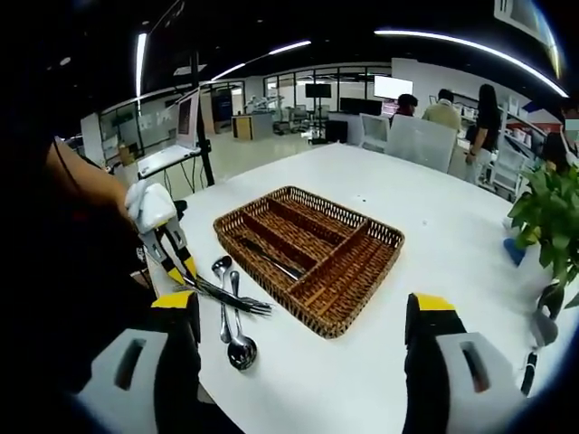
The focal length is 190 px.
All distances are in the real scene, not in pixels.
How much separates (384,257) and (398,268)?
0.04m

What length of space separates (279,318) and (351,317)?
0.374 ft

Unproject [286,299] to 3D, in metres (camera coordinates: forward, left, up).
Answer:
(0.261, 0.020, -0.131)

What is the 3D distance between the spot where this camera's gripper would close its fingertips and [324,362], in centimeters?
16.9

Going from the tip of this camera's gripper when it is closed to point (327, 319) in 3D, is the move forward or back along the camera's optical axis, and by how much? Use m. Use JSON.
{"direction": "forward", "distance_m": 0.128}

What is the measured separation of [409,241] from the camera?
40.0cm

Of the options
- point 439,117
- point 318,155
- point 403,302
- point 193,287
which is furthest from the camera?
point 439,117

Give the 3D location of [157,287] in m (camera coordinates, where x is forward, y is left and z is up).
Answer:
(0.296, 0.298, -0.159)

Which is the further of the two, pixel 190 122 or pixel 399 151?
pixel 399 151

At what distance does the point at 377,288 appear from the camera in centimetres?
30.1

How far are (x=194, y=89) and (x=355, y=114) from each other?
4461 millimetres

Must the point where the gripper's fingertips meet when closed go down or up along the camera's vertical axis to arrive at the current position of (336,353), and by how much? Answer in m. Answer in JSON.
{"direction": "down", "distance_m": 0.144}

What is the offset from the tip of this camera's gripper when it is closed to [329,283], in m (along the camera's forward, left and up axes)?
(0.186, -0.041, -0.070)

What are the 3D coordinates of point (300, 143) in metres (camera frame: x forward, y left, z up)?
(4.536, -0.028, 1.697)

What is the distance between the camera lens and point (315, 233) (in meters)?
0.42

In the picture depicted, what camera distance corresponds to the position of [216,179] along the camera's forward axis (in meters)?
2.87

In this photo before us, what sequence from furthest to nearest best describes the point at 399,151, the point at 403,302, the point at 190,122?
the point at 399,151, the point at 190,122, the point at 403,302

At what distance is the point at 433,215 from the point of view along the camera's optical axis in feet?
1.59

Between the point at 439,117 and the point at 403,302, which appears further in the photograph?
the point at 439,117

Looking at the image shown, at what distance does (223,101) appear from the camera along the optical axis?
5.54 m

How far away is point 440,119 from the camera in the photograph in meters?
1.49

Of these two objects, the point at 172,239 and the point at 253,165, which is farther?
the point at 253,165

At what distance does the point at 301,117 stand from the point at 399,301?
6.14m

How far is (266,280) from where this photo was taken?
0.952 feet

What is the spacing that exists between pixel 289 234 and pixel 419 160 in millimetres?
985

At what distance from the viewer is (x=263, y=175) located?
759mm

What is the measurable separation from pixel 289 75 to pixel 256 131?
2863mm
